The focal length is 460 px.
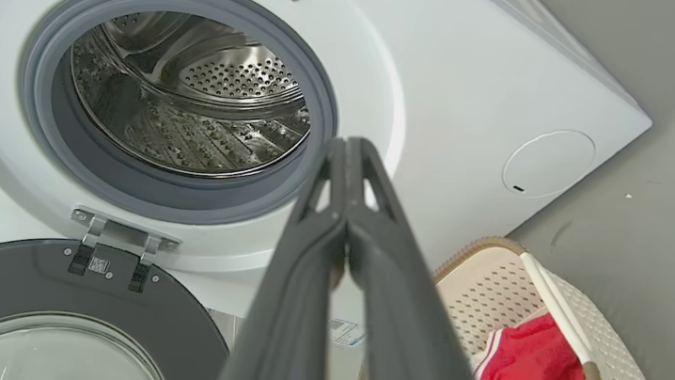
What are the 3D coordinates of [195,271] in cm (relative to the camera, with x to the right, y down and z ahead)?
(-21.1, 11.8, 70.6)

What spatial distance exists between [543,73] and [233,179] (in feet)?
1.42

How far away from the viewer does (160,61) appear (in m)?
0.88

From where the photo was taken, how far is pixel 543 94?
495 mm

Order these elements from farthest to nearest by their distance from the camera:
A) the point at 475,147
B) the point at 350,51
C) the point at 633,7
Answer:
the point at 633,7 → the point at 475,147 → the point at 350,51

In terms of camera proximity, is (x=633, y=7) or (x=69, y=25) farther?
(x=633, y=7)

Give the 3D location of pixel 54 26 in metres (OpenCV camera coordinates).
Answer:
(-0.275, -0.157, 0.431)

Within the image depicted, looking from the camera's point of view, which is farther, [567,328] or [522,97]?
[522,97]

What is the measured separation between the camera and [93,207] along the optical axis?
2.029 ft

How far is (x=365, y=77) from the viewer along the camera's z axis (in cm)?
48.7

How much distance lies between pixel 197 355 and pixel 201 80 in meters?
0.51

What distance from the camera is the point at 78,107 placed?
0.56m

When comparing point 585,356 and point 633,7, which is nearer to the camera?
point 585,356

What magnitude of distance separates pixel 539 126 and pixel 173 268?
52.6 centimetres

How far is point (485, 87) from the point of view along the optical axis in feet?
1.59

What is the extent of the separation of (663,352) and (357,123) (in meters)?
0.40

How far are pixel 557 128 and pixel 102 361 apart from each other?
0.59 m

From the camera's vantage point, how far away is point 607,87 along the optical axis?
50.4 centimetres

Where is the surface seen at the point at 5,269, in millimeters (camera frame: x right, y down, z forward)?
(-380, 90, 540)

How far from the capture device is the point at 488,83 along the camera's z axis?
47.9 centimetres

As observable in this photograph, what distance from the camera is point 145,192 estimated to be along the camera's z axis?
0.62 m

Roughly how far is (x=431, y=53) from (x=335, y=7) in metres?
0.11

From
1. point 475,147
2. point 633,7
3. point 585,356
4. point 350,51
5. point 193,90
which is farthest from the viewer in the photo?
point 193,90
